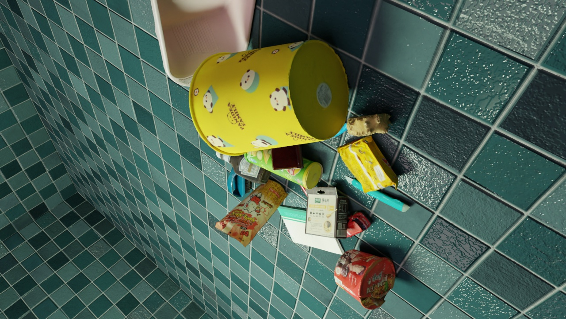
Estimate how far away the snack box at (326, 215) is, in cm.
104.0
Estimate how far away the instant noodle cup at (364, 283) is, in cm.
106.3
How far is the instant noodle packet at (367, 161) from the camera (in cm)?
87.0
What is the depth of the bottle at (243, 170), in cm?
119.0
